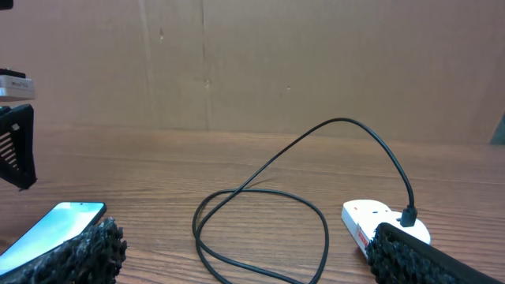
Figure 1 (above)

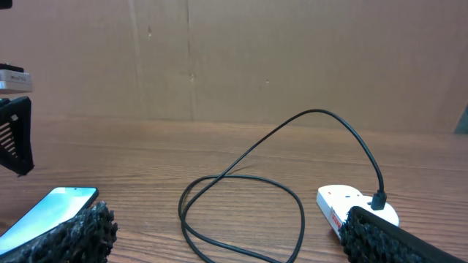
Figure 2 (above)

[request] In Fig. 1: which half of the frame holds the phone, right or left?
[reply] left
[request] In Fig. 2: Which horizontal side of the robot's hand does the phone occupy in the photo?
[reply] left
